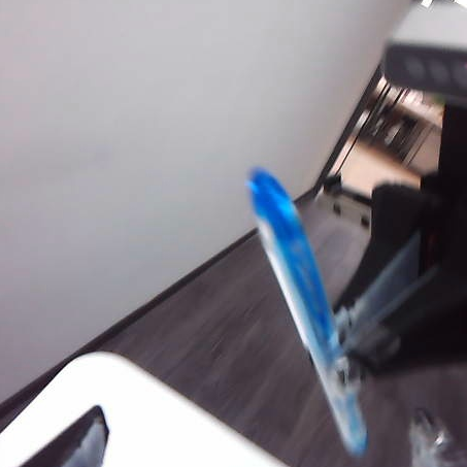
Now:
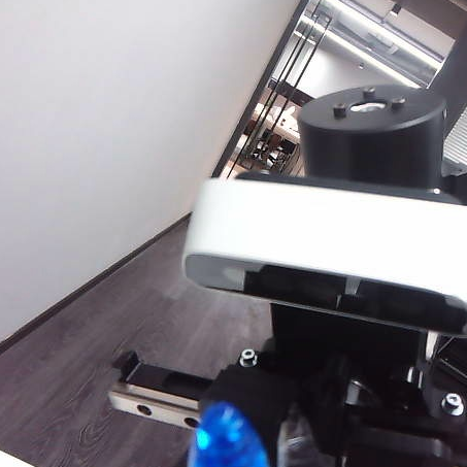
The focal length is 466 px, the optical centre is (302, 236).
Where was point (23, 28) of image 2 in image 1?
[177, 12]
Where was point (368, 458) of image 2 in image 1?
on the gripper
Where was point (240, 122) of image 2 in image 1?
[362, 98]
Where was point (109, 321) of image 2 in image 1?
[238, 287]
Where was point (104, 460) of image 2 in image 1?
[236, 411]
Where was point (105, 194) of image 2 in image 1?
[238, 169]
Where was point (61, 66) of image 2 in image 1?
[207, 47]
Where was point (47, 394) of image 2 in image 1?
[188, 348]
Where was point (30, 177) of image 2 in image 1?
[179, 152]
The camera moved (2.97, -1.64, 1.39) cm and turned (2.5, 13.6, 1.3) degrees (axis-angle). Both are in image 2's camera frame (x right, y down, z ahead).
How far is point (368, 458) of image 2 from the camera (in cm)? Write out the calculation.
Match in image 1: it moves with the camera, so can't triangulate
Depth ≈ 13.7 cm
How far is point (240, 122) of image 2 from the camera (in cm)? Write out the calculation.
Match in image 1: (362, 98)
Lens distortion: small
Corrected for the turn = (362, 98) rotated by (-2.5, -13.6, -1.3) degrees = (248, 120)
Disparity in x = 248 - 240 = 8 px, too small to triangulate
Depth ≈ 198.9 cm
